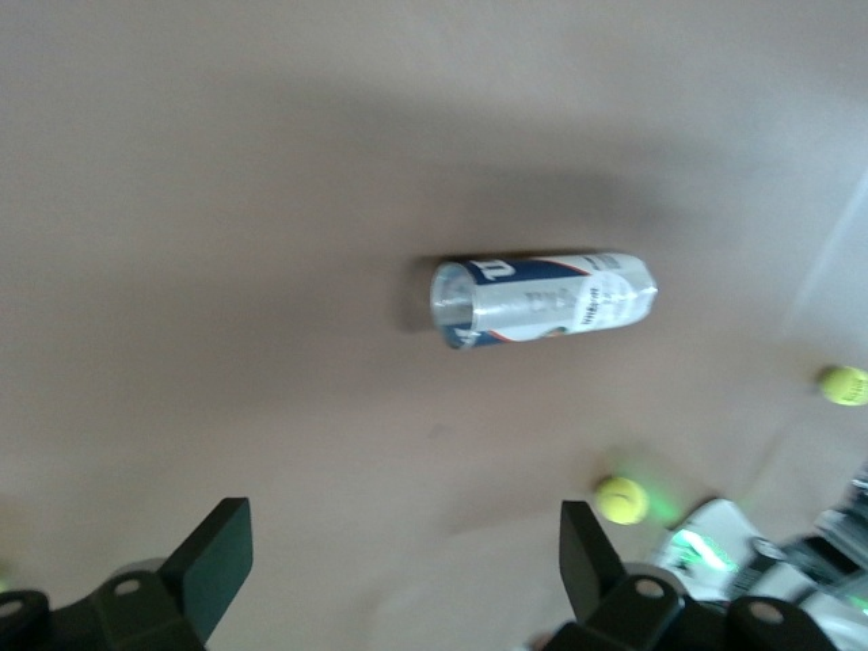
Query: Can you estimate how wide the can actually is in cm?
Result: 7.0
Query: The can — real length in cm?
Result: 22.1
